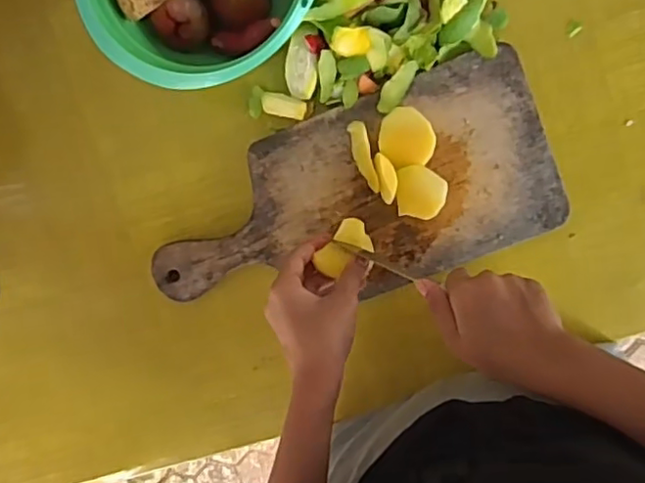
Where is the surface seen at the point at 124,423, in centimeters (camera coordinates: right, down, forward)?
(-19.7, 18.3, 63.1)

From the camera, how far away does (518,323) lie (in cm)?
43.5

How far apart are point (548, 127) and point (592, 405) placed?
0.256 m

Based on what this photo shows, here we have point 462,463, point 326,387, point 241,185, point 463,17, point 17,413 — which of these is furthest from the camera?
point 17,413

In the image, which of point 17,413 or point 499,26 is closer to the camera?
point 499,26

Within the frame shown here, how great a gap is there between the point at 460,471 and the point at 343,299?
0.521 ft

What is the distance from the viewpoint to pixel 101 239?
0.607 meters

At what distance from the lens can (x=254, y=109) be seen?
56.3 cm

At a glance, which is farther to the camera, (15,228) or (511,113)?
(15,228)

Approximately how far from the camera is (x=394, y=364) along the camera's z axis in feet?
1.891

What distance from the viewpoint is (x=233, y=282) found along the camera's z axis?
0.599 metres

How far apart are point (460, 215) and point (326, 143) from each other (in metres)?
0.135

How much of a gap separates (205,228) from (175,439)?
0.216 metres

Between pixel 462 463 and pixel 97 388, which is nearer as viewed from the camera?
pixel 462 463

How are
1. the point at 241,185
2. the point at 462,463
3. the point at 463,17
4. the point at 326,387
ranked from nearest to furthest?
the point at 462,463, the point at 326,387, the point at 463,17, the point at 241,185

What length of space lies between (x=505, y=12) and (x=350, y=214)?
22.1 centimetres

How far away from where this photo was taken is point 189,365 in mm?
605

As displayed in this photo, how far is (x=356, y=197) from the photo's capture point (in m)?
0.550

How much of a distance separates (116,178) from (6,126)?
0.118 m

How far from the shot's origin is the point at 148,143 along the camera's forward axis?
58.9 centimetres

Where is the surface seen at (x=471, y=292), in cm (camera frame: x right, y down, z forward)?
(11.4, 3.9, 46.1)

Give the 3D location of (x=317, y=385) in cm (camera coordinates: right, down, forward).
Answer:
(-0.3, 10.6, 45.3)

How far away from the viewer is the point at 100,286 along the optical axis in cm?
61.5
